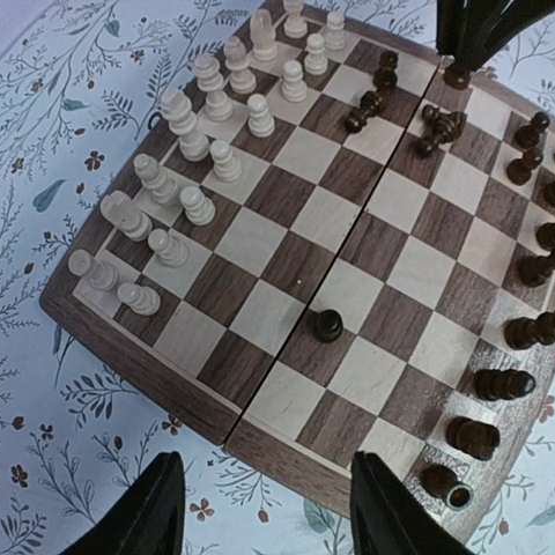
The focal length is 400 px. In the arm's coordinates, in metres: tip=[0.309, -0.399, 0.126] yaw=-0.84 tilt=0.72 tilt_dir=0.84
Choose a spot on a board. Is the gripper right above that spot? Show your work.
Board: pixel (337, 220)
Spot straight below the gripper: (286, 428)
Offset right in the picture ~ 0.028 m
Offset up in the picture ~ 0.106 m
Picture right, in the arm's axes = (cos(yaw), sin(yaw)) = (cos(-0.84), sin(-0.84)) = (0.667, -0.745)
Picture up, in the arm's axes = (-sin(yaw), cos(yaw)) = (0.745, 0.667)
Move = offset right * picture right + offset up * picture up = 0.028 * (0.667, -0.745) + 0.106 * (0.745, 0.667) = (0.098, 0.050) m
Goal = tip + move = (0.309, -0.399) + (0.098, 0.050) = (0.407, -0.349) m
Length of the move = sqrt(0.098**2 + 0.050**2) = 0.110 m
Lined up (within 0.02 m)? 0.110 >= 0.02, so no
